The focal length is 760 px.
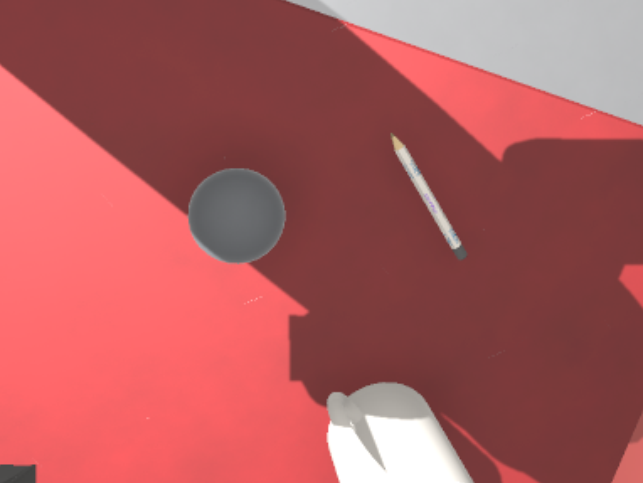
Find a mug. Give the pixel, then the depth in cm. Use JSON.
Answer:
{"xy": [403, 468], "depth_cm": 44.3}

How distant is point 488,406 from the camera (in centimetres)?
55.9

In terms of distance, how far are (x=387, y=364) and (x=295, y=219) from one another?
0.126 metres

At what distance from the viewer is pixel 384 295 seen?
20.33 inches

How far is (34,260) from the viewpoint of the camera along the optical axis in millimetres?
470

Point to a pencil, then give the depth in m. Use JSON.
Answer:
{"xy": [428, 199], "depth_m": 0.493}

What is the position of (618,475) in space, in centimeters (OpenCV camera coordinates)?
(40.3, 31.7, 101.3)

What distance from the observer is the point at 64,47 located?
436 mm

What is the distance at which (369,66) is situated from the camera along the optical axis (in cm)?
46.7

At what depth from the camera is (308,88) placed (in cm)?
46.5

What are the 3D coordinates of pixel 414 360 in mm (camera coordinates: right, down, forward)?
(67, 84, 536)

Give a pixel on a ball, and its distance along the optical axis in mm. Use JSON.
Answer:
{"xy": [236, 216], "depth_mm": 425}

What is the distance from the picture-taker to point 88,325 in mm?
488

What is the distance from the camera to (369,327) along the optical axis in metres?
0.522
